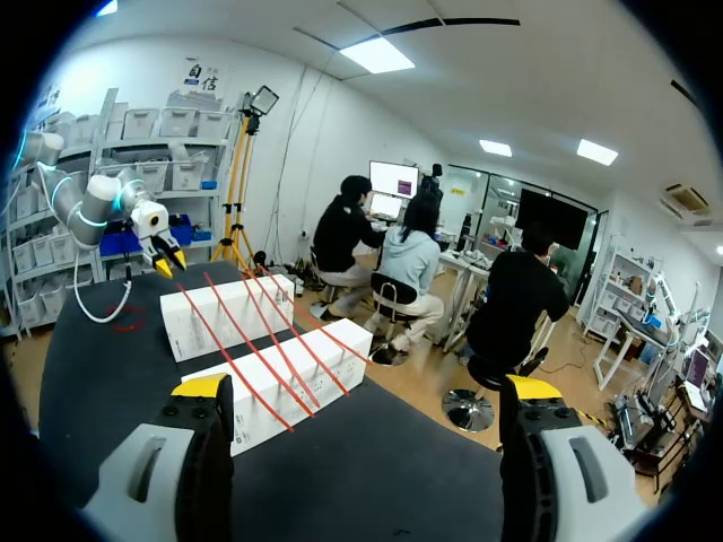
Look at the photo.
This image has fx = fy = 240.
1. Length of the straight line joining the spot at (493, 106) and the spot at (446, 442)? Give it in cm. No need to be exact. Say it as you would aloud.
Three hundred forty centimetres
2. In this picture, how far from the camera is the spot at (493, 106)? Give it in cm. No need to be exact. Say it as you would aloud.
Two hundred fifteen centimetres
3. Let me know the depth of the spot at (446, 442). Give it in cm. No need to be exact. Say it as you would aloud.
Thirty centimetres
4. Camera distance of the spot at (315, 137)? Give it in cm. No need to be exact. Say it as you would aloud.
Two hundred fifty-nine centimetres
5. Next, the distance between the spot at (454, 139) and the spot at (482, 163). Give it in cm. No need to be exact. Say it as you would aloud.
One hundred forty-two centimetres
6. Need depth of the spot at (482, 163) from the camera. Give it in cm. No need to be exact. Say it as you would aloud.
Four hundred ninety-seven centimetres
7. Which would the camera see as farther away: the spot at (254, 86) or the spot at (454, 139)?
The spot at (454, 139)
